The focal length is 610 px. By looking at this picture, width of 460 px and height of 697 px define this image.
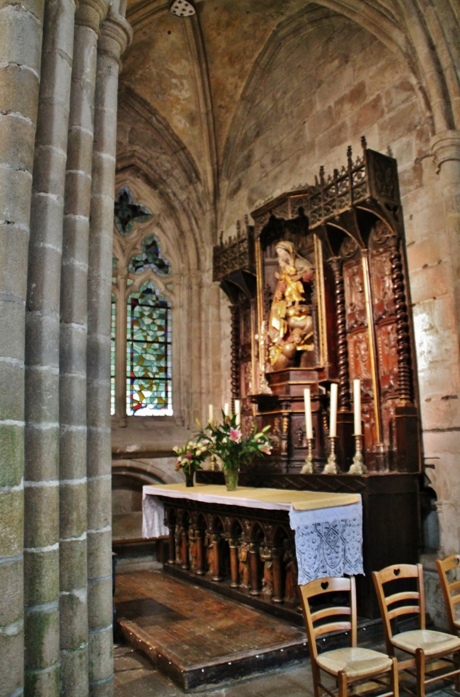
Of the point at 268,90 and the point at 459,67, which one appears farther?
the point at 268,90

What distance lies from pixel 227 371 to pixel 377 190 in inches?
175

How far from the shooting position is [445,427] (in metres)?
6.03

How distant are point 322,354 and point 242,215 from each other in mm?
3563

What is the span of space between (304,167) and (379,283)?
2.65m

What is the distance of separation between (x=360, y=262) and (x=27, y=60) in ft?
15.8

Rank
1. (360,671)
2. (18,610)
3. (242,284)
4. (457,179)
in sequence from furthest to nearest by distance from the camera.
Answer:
1. (242,284)
2. (457,179)
3. (360,671)
4. (18,610)

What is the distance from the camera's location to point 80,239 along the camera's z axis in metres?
3.50

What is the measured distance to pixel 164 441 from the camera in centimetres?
983

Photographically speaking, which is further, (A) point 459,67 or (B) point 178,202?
(B) point 178,202

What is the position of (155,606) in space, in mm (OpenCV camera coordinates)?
(-705, 2454, 5824)

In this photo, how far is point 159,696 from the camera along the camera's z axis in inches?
159

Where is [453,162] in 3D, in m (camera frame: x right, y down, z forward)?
(2.25, -1.88, 6.16)

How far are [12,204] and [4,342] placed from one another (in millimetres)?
688

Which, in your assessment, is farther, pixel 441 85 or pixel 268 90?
pixel 268 90

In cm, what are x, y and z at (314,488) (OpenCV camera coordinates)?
(84, 141, 613)

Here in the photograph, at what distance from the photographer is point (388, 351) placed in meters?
6.68

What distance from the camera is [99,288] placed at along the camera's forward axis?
3652 mm

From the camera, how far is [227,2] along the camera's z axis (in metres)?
8.95

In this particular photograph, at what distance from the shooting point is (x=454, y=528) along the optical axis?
576cm

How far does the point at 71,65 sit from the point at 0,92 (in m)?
0.71

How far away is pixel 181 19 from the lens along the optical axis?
361 inches

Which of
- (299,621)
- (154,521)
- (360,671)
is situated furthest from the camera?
(154,521)
